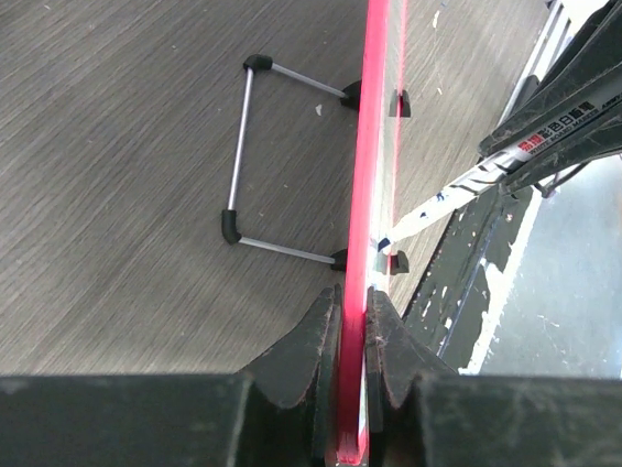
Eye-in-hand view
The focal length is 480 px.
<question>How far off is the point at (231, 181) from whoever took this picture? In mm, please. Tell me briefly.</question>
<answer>372mm from the camera.</answer>
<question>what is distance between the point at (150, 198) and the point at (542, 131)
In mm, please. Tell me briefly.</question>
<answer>~256mm</answer>
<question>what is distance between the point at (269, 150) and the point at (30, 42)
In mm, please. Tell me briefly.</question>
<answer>170mm</answer>
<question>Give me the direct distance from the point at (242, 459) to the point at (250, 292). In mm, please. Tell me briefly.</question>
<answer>Around 340mm.</answer>
